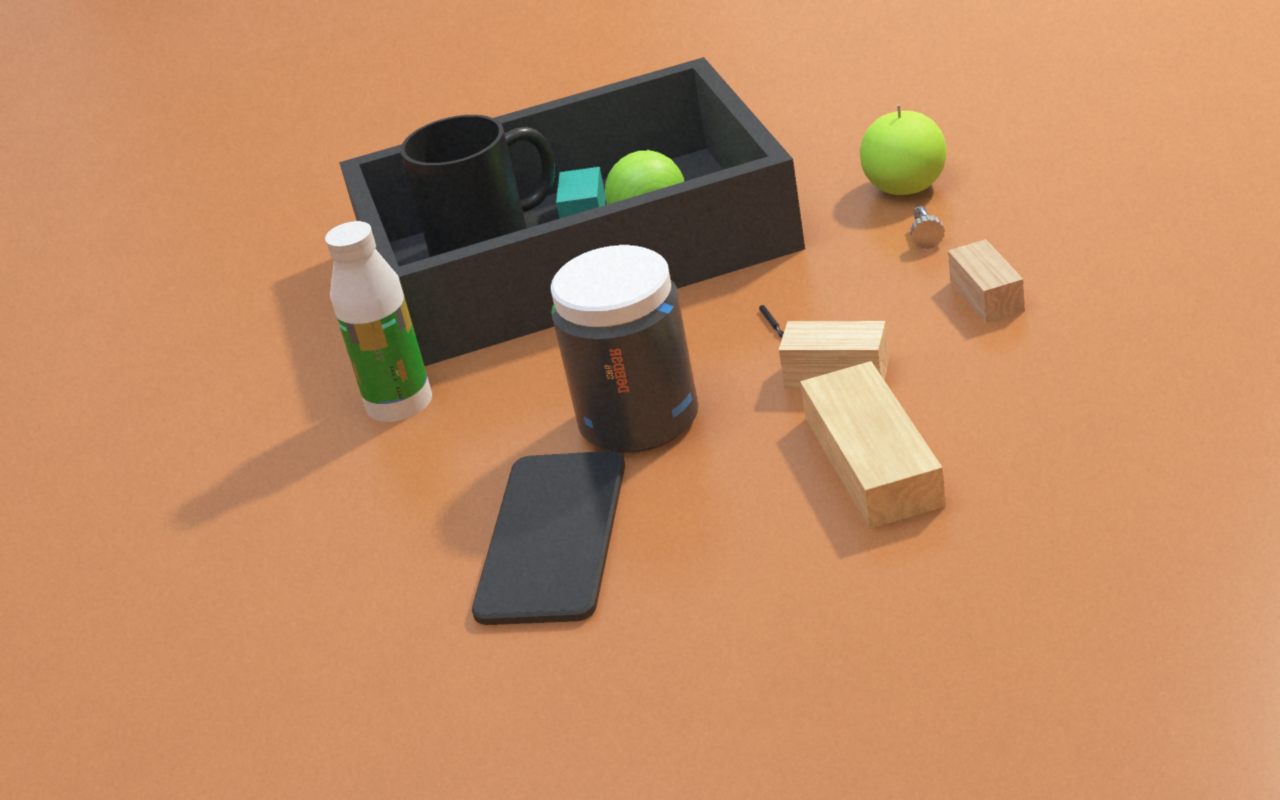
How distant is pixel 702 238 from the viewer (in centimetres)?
128.0

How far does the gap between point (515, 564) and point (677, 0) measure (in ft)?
2.696

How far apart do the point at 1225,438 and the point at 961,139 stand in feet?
1.392

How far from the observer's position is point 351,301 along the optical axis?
1166mm

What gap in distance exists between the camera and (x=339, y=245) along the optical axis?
1.150 metres

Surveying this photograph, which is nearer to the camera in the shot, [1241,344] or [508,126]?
[1241,344]

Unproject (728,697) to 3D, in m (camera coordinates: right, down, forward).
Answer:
(0.047, 0.158, 0.954)

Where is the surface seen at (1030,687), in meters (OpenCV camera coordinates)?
(0.201, 0.148, 0.924)

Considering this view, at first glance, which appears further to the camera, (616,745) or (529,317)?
(529,317)

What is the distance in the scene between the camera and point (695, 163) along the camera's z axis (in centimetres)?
144.0

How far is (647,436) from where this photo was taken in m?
1.131

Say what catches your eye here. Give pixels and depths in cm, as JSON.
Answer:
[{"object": "block", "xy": [873, 445], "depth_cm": 106.1}, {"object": "jar", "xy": [624, 348], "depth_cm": 109.2}]

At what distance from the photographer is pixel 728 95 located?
4.482 ft

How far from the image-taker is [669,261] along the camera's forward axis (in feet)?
4.206

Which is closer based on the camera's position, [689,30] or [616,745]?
[616,745]

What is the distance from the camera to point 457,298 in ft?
4.094

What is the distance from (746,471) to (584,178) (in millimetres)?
372

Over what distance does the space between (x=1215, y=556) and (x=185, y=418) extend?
0.700 metres
